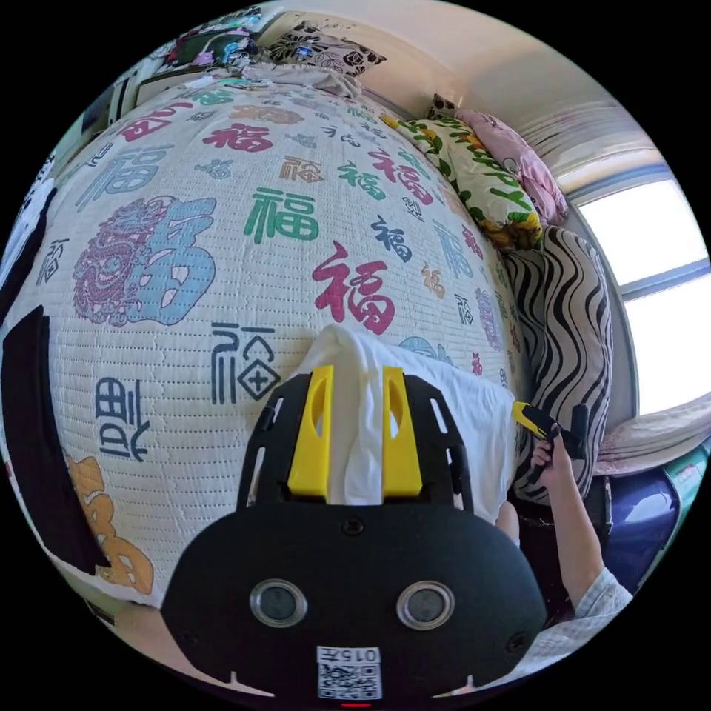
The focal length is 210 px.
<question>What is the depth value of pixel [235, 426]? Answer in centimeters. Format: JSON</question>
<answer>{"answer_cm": 19.2}</answer>
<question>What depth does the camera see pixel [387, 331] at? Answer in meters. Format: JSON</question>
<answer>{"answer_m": 0.318}</answer>
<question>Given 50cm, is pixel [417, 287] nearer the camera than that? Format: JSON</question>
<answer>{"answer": true}</answer>
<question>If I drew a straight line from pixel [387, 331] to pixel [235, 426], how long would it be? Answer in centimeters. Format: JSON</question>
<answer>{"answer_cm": 24.6}</answer>
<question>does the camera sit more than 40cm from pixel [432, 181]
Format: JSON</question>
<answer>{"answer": true}</answer>
